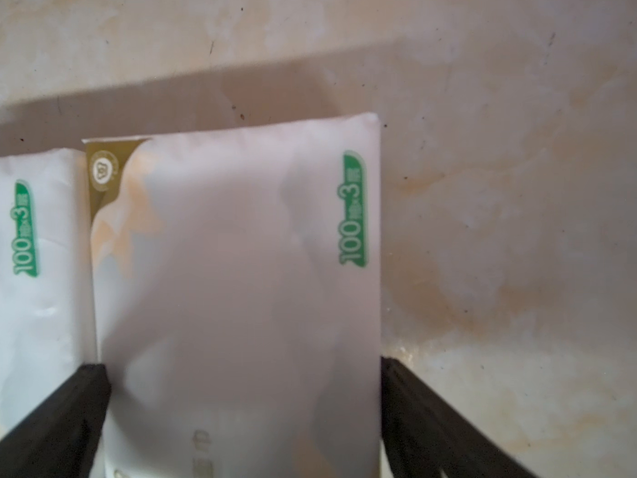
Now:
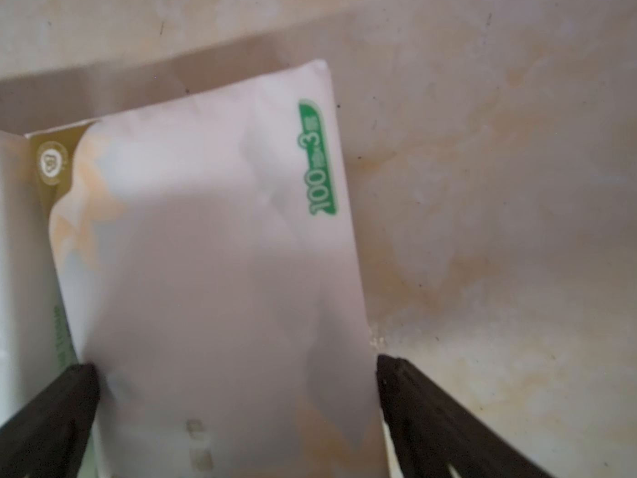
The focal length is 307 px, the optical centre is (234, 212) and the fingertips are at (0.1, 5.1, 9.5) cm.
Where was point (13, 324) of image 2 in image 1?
[79, 332]
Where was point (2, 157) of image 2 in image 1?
[76, 174]
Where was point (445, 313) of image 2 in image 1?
[491, 341]
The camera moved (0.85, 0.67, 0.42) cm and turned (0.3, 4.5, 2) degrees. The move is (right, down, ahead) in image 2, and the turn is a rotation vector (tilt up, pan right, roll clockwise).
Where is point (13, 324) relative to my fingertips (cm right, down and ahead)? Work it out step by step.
Same point in image 1: (79, 332)
Lens distortion: small
Without the rotation = (79, 332) rotated by (-0.3, -4.5, -2) degrees = (52, 345)
Parallax in x = 52 − 13 = 39 px
Pixels from centre = 52 − 234 = -182 px
Depth = (focal length × move right − pixels from centre × move ahead) ÷ parallax = (307 × 0.85 − (-182) × 0.42) ÷ 39 = (260.95 − (-76.44)) ÷ 39 = 337.39 ÷ 39 = 8.7 cm
Right of the camera ≈ -6.3 cm
Down from the camera ≈ 3.0 cm
From the fingertips = (right, down, depth) − fingertips = (-6.3, 3.0, 8.7) − (0.1, 5.1, 9.5) = (-6.4, -2.1, -0.8) cm
Between the fingers? no
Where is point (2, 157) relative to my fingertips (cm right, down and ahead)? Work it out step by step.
Same point in image 1: (76, 174)
Lens distortion: small
Without the rotation = (76, 174) rotated by (-0.3, -4.5, -2) degrees = (43, 180)
Parallax in x = 43 − 2 = 41 px
Pixels from centre = 43 − 234 = -191 px
Depth = (focal length × move right − pixels from centre × move ahead) ÷ parallax = (307 × 0.85 − (-191) × 0.42) ÷ 41 = (260.95 − (-80.22)) ÷ 41 = 341.17 ÷ 41 = 8.3 cm
Right of the camera = (x − centre x) × depth ÷ focal length = (2 − 234) × 8.3 ÷ 307 = -6.3 cm
Down from the camera = (y − centre y) × depth ÷ focal length = (157 − 212) × 8.3 ÷ 307 = -1.5 cm
From the fingertips = (right, down, depth) − fingertips = (-6.3, -1.5, 8.3) − (0.1, 5.1, 9.5) = (-6.4, -6.6, -1.2) cm
Between the fingers? no
